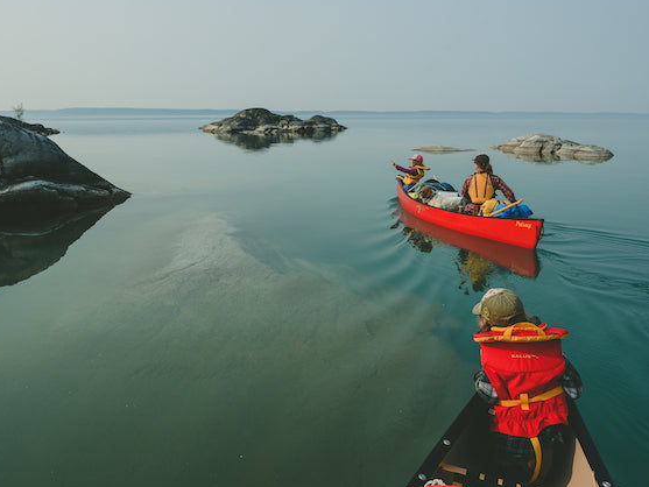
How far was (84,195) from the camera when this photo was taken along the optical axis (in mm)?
16317

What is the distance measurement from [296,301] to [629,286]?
297 inches

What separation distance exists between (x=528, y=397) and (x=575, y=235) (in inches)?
452

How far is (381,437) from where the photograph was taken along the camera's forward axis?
491 centimetres

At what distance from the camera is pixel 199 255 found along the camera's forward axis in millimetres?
11120

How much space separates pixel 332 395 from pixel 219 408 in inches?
62.9

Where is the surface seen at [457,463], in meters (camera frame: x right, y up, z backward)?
(1.29, -2.16, -3.95)

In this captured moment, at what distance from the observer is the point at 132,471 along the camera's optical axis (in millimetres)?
4237

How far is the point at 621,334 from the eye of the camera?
7.46 metres

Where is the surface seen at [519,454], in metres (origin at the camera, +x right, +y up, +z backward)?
(1.86, -2.04, -3.92)

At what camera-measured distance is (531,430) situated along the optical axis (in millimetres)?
3860

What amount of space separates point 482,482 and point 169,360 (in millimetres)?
4840

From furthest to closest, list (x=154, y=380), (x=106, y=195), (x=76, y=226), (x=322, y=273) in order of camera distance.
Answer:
(x=106, y=195), (x=76, y=226), (x=322, y=273), (x=154, y=380)

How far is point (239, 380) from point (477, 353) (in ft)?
12.9

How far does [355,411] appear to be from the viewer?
5326 millimetres

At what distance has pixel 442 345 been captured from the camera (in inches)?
275

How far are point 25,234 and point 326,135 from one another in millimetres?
63245

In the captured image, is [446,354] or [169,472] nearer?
[169,472]

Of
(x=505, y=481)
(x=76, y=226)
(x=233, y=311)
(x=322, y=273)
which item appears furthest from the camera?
(x=76, y=226)

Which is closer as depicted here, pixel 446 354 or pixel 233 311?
pixel 446 354

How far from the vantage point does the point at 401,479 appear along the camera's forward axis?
14.1ft

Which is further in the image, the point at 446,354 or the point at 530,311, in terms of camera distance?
the point at 530,311

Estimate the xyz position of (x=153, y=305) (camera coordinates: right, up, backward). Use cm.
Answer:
(-364, -133, -802)
